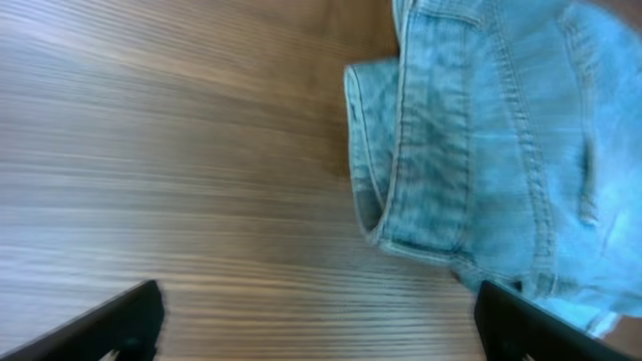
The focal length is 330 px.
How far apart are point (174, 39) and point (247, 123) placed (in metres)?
0.067

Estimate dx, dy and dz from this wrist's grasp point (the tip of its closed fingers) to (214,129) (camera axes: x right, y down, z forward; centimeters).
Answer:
(-7.2, -6.9, 12.4)

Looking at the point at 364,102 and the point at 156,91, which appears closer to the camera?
the point at 156,91

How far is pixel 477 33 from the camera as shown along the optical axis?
253 mm

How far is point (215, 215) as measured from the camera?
0.236 metres

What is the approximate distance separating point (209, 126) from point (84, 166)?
80mm

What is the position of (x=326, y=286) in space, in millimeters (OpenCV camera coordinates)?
(4, 90, 280)

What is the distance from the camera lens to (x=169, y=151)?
0.215 metres

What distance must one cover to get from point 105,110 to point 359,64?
0.170 m

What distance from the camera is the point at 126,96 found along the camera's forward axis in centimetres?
19.9

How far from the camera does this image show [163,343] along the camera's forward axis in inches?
9.88

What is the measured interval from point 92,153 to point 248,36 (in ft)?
0.404

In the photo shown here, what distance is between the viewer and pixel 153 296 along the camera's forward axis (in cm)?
8.9

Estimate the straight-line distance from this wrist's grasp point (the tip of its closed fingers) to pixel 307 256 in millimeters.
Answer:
174

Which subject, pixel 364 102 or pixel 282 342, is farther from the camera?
pixel 282 342

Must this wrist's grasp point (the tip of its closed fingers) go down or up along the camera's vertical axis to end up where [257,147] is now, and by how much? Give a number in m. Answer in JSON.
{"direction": "up", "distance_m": 0.057}

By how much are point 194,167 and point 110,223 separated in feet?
0.216

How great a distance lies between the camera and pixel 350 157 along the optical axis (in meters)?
0.252

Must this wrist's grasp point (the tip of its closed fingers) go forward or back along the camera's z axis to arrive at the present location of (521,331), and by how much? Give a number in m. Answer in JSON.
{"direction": "back", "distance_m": 0.022}

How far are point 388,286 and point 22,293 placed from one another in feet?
0.900

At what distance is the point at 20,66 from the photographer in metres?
0.181

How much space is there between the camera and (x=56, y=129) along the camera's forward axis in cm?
19.4

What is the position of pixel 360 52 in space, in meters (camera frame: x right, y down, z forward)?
(0.028, -0.093, 0.234)

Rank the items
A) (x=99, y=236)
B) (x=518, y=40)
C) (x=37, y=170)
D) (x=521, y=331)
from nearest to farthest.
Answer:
(x=521, y=331)
(x=37, y=170)
(x=99, y=236)
(x=518, y=40)

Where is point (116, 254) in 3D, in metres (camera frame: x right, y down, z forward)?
(-0.142, 0.050, 0.223)

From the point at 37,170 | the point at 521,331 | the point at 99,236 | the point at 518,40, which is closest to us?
the point at 521,331

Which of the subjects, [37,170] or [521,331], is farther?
[37,170]
